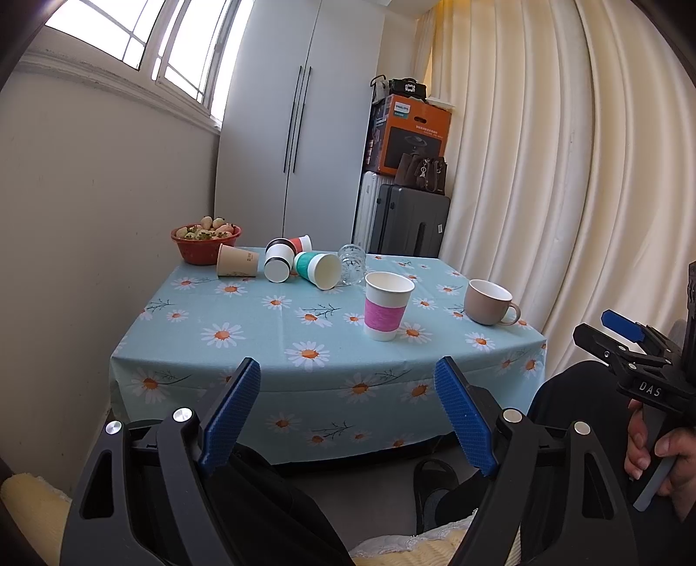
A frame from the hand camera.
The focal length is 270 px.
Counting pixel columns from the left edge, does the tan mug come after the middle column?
yes

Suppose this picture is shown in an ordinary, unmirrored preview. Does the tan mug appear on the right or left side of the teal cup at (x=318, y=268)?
right

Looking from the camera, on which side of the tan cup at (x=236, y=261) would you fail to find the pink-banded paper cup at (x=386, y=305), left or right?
left

